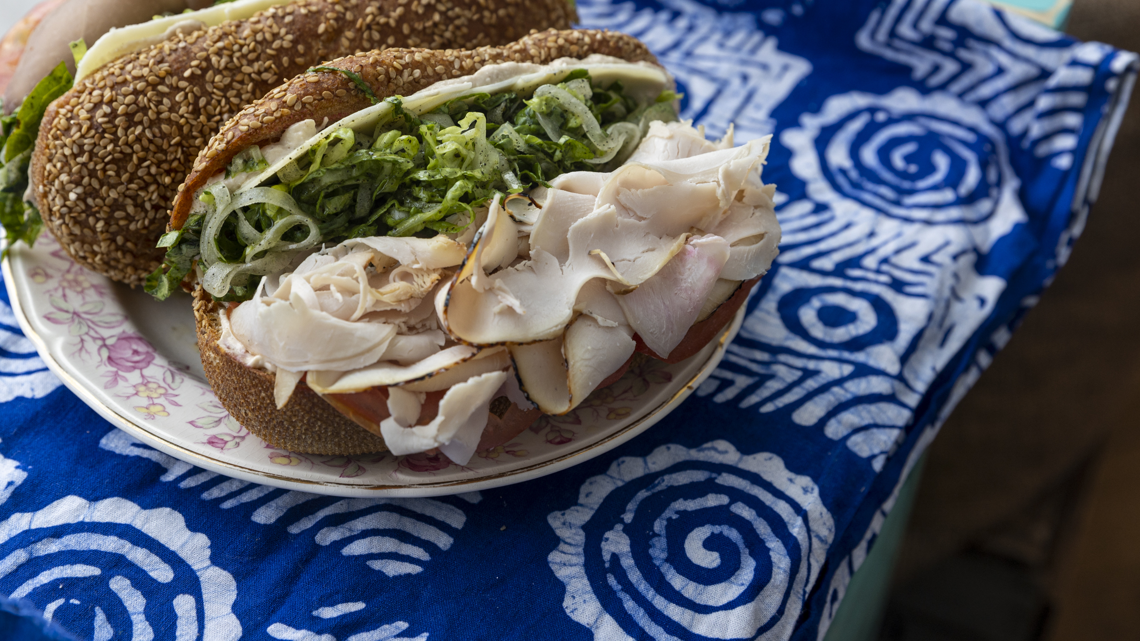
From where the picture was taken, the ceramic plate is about 52.2 cm away.
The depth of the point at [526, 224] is 52.1 cm.
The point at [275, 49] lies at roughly 58.2 cm from the camera.
